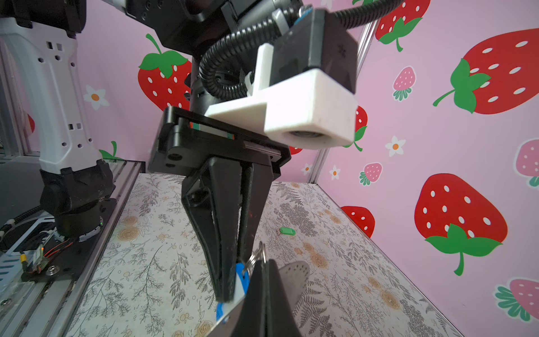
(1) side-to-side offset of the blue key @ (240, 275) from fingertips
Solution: Should be 1.4 cm to the left.
